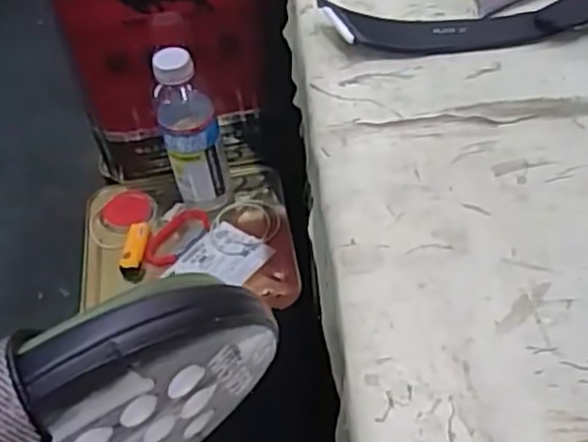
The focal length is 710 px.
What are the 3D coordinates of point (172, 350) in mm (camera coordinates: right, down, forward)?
(-33, 36, 204)

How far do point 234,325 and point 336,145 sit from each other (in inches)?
9.05

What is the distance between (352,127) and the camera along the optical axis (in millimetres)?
441

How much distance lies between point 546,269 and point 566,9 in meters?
0.236

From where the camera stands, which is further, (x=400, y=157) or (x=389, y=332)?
(x=400, y=157)

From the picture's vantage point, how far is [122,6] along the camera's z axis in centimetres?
78.6

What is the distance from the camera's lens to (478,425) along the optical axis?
30.0 cm

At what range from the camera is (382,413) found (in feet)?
1.007

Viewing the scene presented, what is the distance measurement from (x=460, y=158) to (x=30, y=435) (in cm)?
29.8

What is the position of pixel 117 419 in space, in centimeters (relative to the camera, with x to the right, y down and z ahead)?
(-4.9, 5.6, 20.4)

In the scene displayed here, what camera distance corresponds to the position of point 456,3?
0.533 meters

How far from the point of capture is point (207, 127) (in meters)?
0.810

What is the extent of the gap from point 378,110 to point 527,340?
7.41 inches

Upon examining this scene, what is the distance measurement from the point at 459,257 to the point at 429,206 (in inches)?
1.56

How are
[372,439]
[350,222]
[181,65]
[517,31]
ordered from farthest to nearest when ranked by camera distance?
1. [181,65]
2. [517,31]
3. [350,222]
4. [372,439]

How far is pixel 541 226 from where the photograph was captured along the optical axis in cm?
37.5

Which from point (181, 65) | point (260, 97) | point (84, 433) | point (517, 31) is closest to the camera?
point (84, 433)

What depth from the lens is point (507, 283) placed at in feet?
1.151

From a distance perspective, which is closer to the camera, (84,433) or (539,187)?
(84,433)

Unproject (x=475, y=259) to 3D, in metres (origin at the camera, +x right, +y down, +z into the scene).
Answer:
(0.095, 0.020, 0.364)

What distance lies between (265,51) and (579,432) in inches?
24.42

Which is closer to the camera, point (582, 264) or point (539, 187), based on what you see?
point (582, 264)

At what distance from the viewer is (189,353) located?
8.29 inches
